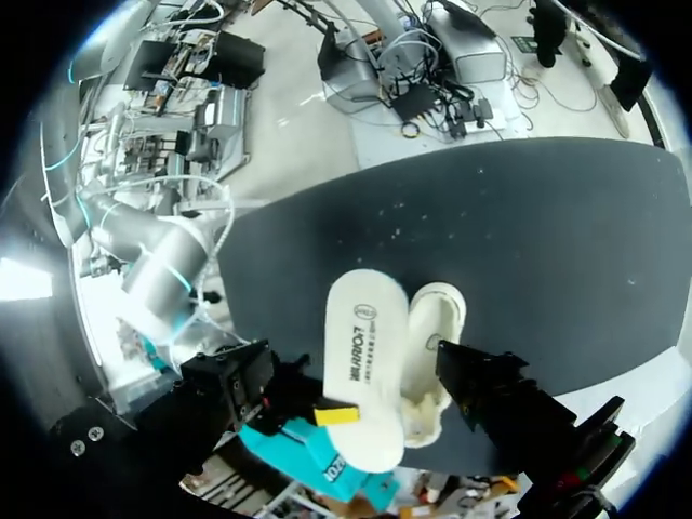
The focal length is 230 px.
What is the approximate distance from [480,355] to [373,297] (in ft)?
0.302

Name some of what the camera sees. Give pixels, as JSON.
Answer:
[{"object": "sneaker", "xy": [434, 347]}]

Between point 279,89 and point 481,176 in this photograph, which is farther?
point 279,89

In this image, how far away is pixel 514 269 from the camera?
24.5 centimetres

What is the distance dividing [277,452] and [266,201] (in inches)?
57.34

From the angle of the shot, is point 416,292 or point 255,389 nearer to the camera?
point 255,389

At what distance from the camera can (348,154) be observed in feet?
3.619

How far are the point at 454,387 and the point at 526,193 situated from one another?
267 mm

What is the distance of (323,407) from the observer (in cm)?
17.6

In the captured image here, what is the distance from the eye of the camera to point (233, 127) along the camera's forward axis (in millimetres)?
1362

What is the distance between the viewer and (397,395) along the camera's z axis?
161mm

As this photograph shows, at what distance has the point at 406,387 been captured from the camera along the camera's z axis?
33.9 centimetres

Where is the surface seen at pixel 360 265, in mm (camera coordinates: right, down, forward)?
(13, -1, 361)

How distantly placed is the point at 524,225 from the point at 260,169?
1666mm

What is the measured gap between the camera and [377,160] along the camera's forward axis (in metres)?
0.955

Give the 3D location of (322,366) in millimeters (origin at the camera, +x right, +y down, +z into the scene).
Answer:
(-63, 214, 453)

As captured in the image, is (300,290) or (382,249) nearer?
(382,249)

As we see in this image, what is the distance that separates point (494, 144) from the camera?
0.224 metres
